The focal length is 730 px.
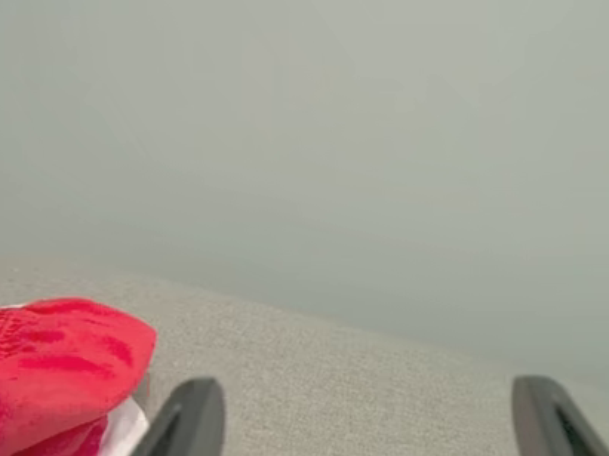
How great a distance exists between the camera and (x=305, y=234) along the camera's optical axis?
79.4 centimetres

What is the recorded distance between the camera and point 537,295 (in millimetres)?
770

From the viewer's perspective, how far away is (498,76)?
2.374ft

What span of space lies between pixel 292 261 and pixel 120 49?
269 mm

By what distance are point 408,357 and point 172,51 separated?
0.45 meters

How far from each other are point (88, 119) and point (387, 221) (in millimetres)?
325

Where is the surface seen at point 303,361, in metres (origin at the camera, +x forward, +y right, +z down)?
(0.421, -0.001, 0.079)

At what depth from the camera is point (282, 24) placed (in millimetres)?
743

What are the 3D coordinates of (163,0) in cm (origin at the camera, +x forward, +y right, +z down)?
(75.5, -13.2, -21.4)

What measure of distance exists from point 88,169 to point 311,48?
0.886 feet

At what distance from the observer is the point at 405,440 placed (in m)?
0.36

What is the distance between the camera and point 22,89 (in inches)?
31.60

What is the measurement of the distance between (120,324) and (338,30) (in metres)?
0.47

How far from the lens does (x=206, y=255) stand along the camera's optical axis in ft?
2.69

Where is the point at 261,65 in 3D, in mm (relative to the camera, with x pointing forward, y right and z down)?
(756, -40, -156)

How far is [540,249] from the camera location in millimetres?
759

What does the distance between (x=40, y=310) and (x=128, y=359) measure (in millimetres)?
68

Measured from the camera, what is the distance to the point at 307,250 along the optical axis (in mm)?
798
